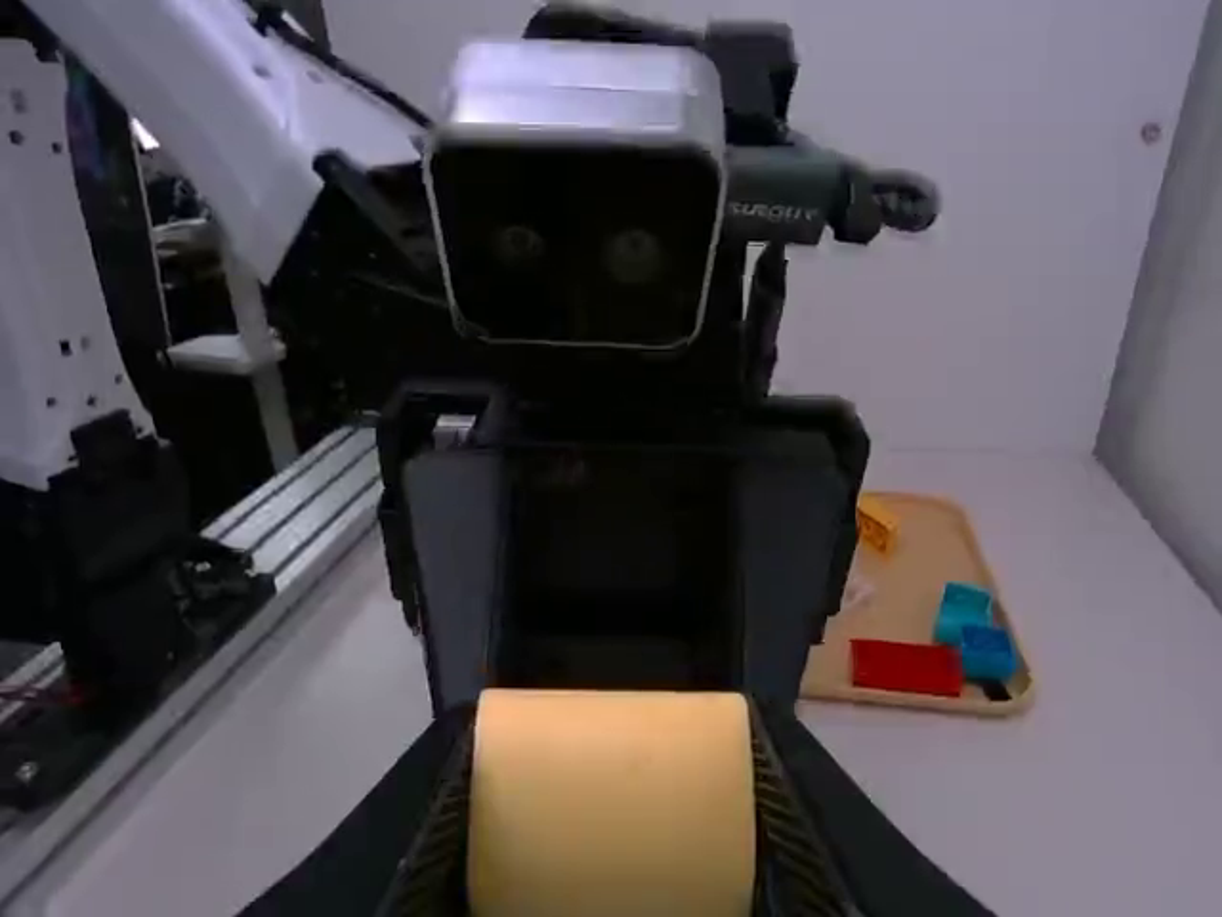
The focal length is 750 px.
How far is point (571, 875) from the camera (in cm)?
7.7
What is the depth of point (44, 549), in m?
0.375
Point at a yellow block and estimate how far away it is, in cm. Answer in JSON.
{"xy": [613, 797], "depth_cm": 7.9}
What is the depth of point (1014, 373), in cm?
74.5
